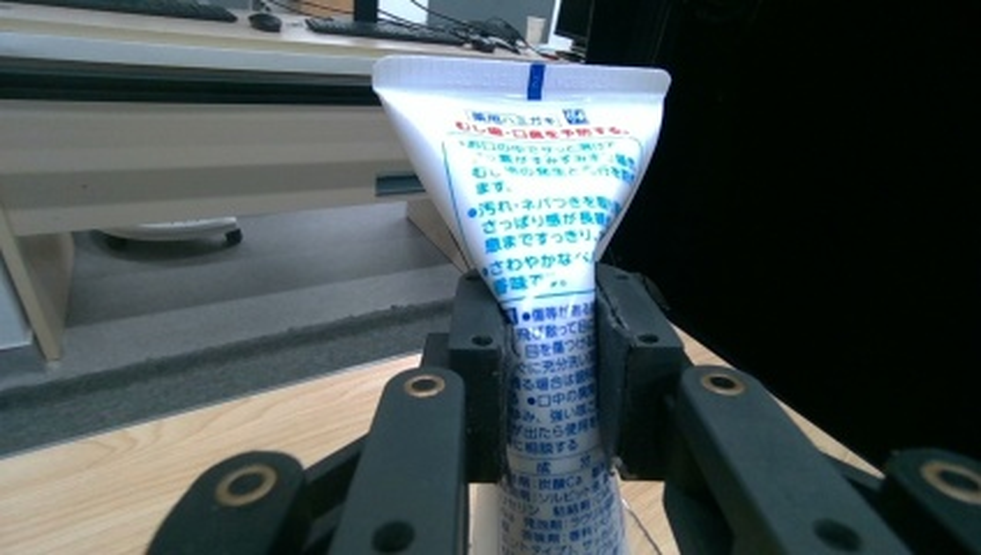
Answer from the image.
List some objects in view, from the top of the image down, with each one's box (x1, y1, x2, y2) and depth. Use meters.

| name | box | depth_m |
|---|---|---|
| white desk | [0, 2, 488, 361] | 0.995 |
| black computer mouse | [250, 12, 282, 32] | 1.025 |
| black keyboard | [305, 18, 465, 46] | 1.131 |

